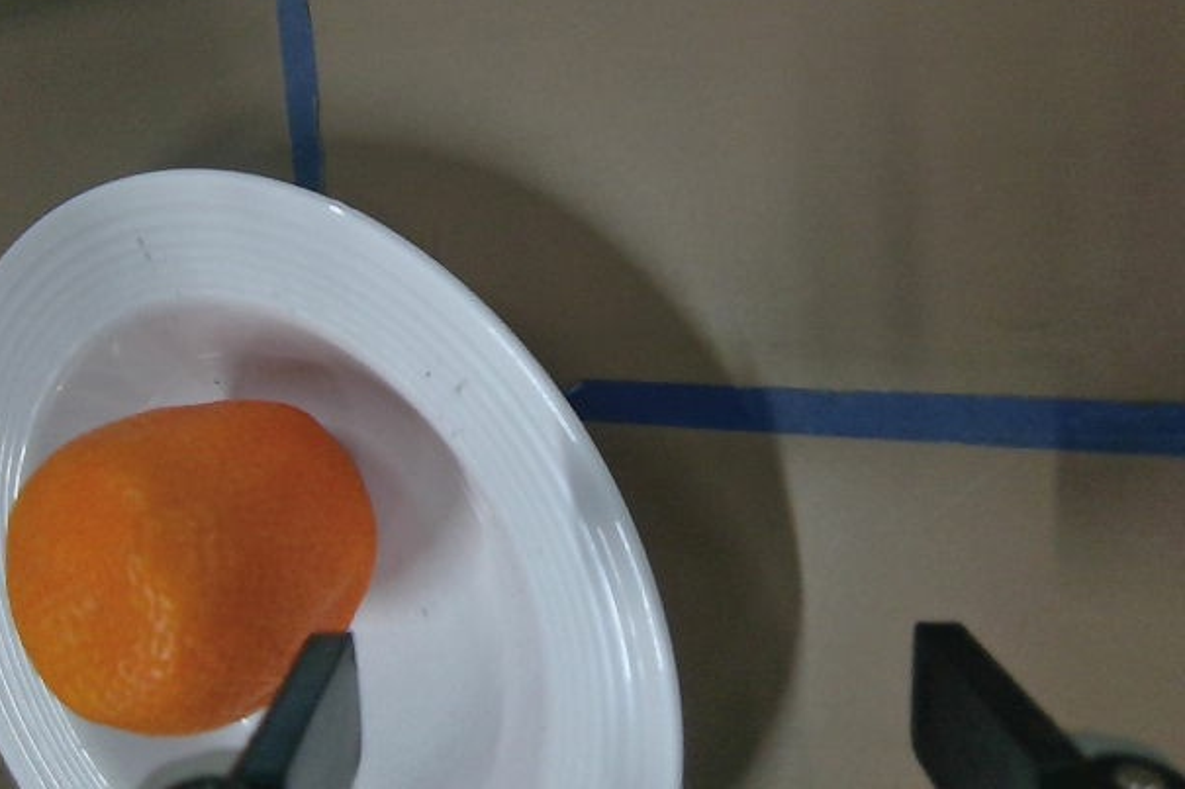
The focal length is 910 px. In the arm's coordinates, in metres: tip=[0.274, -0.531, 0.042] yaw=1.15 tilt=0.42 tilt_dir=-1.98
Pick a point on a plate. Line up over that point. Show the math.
Plate: at (578, 496)
Spot straight below the gripper: (653, 617)
Error right in the image ≈ -0.014 m
Error up in the image ≈ 0.023 m
Image right, in the arm's axes = (cos(yaw), sin(yaw)) = (cos(1.15), sin(1.15)) = (0.408, 0.913)
Image up, in the arm's axes = (-sin(yaw), cos(yaw)) = (-0.913, 0.408)
Move = error right × image right + error up × image up = -0.014 × (0.408, 0.913) + 0.023 × (-0.913, 0.408) = (-0.027, -0.003) m
Target = tip + move = (0.274, -0.531) + (-0.027, -0.003) = (0.247, -0.534) m
Length of the move = √((-0.027)² + (-0.003)²) = 0.027 m
Lined up before the move (within 0.02 m)? 0.027 ≥ 0.02, so no
